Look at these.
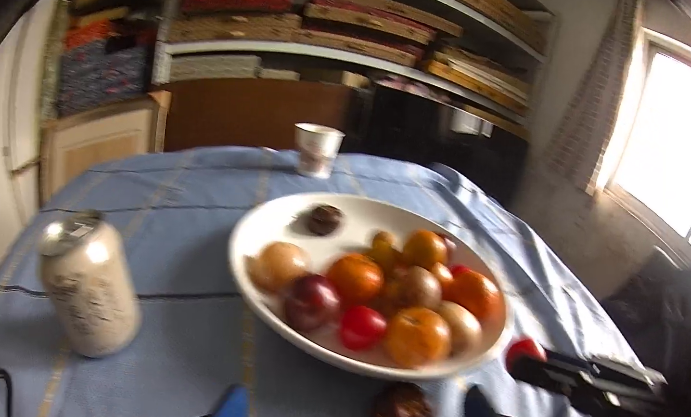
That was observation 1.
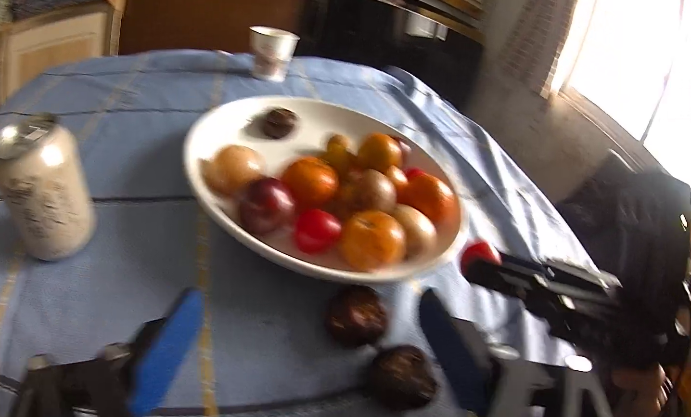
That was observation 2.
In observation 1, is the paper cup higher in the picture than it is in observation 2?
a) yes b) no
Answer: b)
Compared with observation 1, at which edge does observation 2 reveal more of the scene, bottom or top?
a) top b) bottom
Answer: b)
